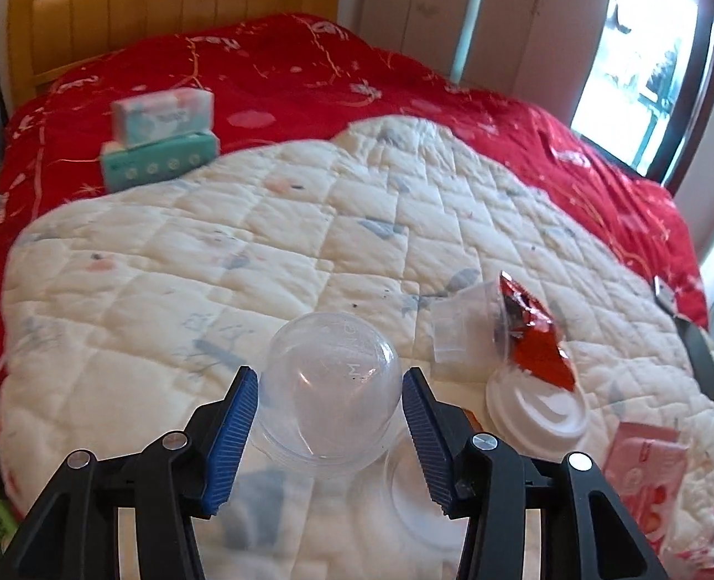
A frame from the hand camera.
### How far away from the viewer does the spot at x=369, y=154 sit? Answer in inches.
The depth is 19.0 in.

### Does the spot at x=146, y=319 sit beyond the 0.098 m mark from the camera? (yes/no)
yes

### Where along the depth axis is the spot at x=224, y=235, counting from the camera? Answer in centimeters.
Estimated at 28.3 cm.

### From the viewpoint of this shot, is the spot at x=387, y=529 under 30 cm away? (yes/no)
yes

